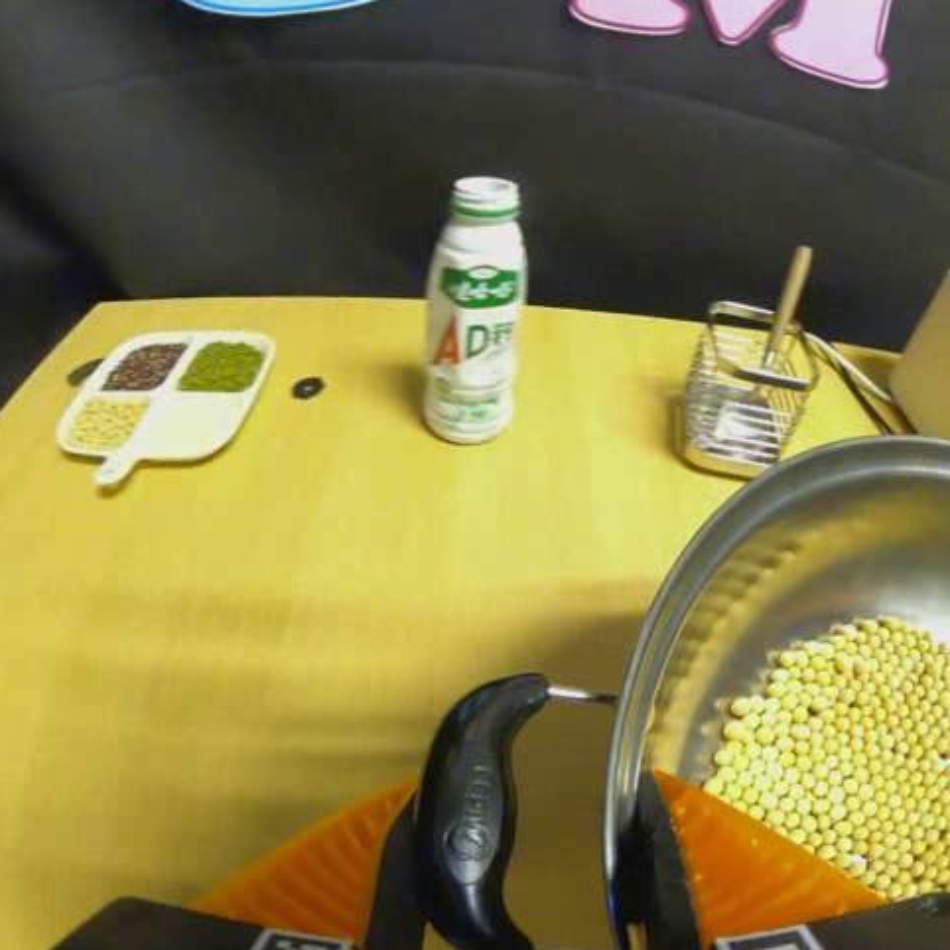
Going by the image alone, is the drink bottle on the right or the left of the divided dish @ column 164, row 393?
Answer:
Right.
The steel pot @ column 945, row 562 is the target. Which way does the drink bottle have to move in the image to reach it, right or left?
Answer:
Right.
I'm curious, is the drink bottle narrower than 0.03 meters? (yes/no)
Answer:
No.
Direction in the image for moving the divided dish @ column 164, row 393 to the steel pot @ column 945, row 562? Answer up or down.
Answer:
Down.
